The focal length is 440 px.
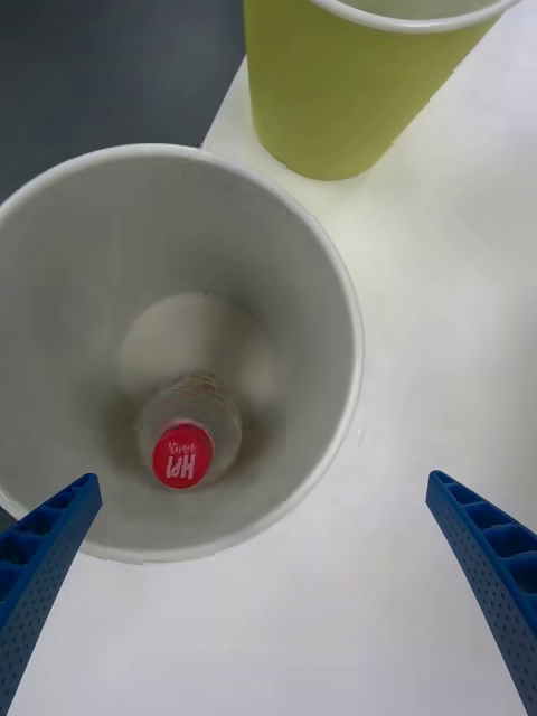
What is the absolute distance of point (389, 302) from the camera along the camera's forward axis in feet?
1.510

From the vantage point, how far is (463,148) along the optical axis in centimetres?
48.0

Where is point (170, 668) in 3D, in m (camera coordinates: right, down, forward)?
(-0.092, 0.295, 0.417)

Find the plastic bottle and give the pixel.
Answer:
(186, 442)

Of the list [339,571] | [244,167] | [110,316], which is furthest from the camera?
[339,571]

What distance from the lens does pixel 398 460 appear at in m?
0.447

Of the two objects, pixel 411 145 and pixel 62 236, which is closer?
pixel 62 236

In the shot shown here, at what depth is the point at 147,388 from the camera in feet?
1.428

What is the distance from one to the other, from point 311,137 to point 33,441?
327mm

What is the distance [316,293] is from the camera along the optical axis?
262 millimetres

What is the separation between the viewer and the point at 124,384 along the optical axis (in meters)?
0.431

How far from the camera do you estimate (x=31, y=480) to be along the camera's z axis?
0.232 meters

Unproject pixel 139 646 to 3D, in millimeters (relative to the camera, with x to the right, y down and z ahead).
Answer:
(-122, 274, 417)

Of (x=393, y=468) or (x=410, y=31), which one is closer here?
(x=410, y=31)

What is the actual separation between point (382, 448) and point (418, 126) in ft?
1.151

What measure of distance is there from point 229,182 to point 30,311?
0.476ft

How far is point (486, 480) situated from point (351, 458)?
5.62 inches

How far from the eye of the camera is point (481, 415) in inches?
17.96
